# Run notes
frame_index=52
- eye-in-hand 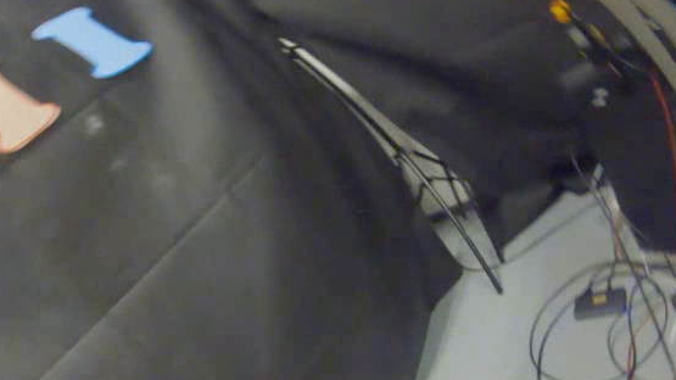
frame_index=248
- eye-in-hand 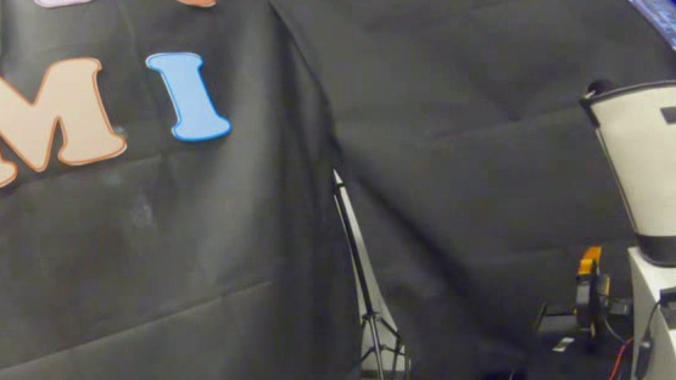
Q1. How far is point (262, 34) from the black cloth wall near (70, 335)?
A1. Approximately 110.8cm.

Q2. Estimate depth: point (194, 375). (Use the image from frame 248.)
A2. Approximately 74.3cm.

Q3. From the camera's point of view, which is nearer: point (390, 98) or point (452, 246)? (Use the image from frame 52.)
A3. Point (390, 98).

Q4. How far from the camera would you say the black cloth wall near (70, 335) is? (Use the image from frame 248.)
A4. Approximately 61.3cm.

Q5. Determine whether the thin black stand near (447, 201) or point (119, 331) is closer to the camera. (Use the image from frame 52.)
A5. Point (119, 331).

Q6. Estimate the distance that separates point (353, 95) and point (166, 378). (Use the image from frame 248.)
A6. Approximately 100.3cm.

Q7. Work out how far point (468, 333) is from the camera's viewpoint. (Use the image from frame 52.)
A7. Approximately 104.3cm.

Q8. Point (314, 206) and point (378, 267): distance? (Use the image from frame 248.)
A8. Approximately 27.5cm.

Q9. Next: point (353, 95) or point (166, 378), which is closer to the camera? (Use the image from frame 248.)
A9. Point (166, 378).

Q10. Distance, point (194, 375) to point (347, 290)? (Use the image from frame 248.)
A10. Approximately 54.9cm.

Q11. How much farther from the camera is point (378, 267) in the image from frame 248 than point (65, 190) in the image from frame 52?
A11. 47.5cm.

